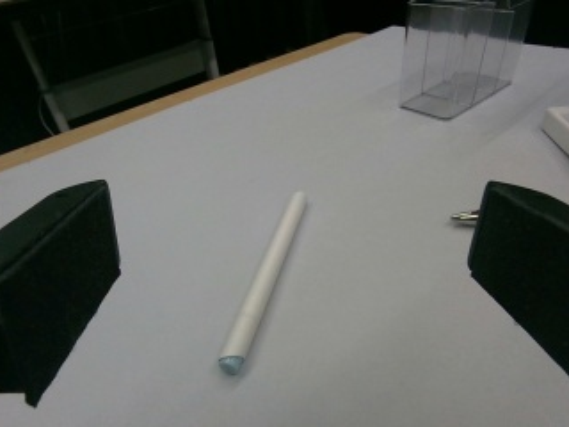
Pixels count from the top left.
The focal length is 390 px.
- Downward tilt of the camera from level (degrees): 38 degrees
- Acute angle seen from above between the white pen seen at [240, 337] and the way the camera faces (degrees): 21 degrees
